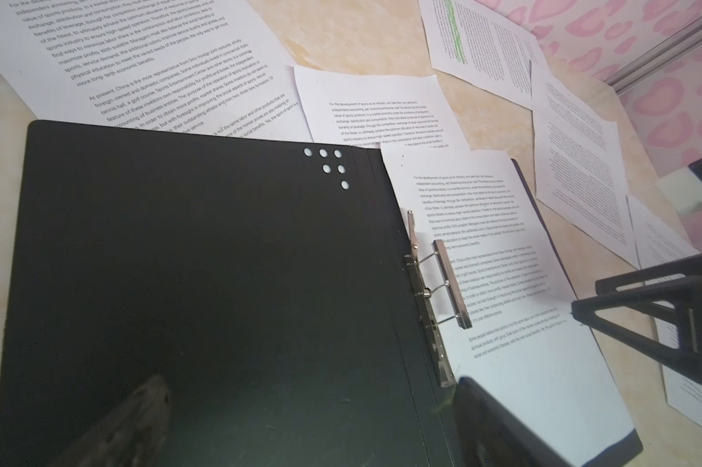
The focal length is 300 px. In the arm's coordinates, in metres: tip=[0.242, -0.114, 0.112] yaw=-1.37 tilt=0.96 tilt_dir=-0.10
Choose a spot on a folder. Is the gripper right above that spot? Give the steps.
Folder: pixel (210, 269)
Where the gripper would land: (240, 385)
Gap right in the picture ≈ -0.025 m
Gap up in the picture ≈ 0.064 m
Picture right, in the arm's axes = (cos(yaw), sin(yaw)) = (cos(-1.37), sin(-1.37)) = (0.199, -0.980)
Picture up, in the arm's axes = (-sin(yaw), cos(yaw)) = (0.980, 0.199)
Move = gap right × picture right + gap up × picture up = -0.025 × (0.199, -0.980) + 0.064 × (0.980, 0.199) = (0.058, 0.037) m
Goal = tip + move = (0.242, -0.114) + (0.058, 0.037) = (0.300, -0.077) m
Length of the move = √(0.058² + 0.037²) = 0.069 m
Lined up (within 0.02 m)? 0.069 ≥ 0.02, so no
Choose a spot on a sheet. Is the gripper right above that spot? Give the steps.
Sheet: pixel (365, 111)
Where the gripper would land: (240, 385)
Gap right in the picture ≈ 0.108 m
Gap up in the picture ≈ 0.235 m
Picture right, in the arm's axes = (cos(yaw), sin(yaw)) = (cos(-1.37), sin(-1.37)) = (0.199, -0.980)
Picture up, in the arm's axes = (-sin(yaw), cos(yaw)) = (0.980, 0.199)
Move = gap right × picture right + gap up × picture up = 0.108 × (0.199, -0.980) + 0.235 × (0.980, 0.199) = (0.252, -0.059) m
Goal = tip + move = (0.242, -0.114) + (0.252, -0.059) = (0.494, -0.173) m
Length of the move = √(0.252² + (-0.059)²) = 0.259 m
Lined up (within 0.02 m)? 0.259 ≥ 0.02, so no
